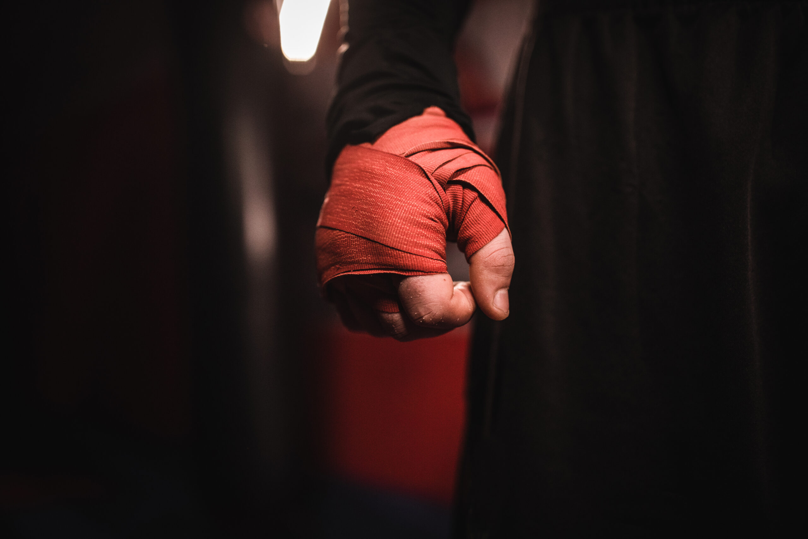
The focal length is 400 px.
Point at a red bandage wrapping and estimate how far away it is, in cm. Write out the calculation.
Location: (408, 200)
Opposite edges: (317, 247), (490, 160)
Span in pixels = sqrt((490 - 317)^2 + (247 - 160)^2) = 194 px
Physical span: about 10.0 cm
Distance = focal length * physical span / span in pixels = 400 * 10.0 / 194 = 20.6 cm
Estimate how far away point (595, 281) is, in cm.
27.7
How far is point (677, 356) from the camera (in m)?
0.26
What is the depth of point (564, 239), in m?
0.29
